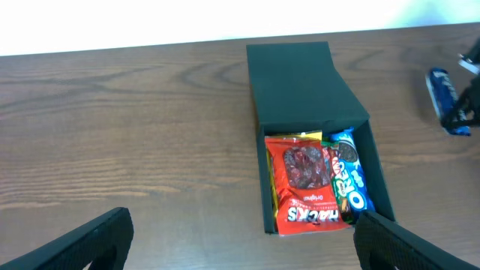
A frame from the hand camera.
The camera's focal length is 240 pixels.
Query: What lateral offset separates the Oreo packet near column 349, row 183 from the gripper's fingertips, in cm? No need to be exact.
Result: 19 to the right
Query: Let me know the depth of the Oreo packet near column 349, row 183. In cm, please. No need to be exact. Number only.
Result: 43
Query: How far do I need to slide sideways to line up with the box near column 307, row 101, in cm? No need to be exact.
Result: 13 to the right
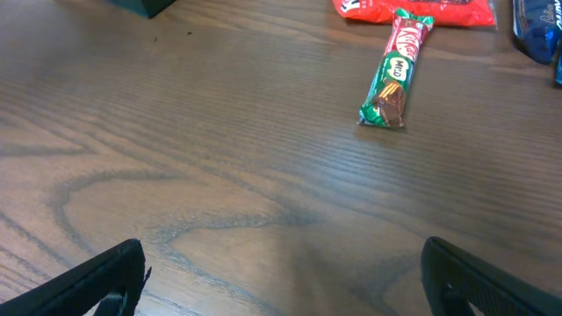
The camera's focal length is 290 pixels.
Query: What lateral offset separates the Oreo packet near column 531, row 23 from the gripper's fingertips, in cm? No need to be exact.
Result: 22 to the right
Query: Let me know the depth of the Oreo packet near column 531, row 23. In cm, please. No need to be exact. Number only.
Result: 24
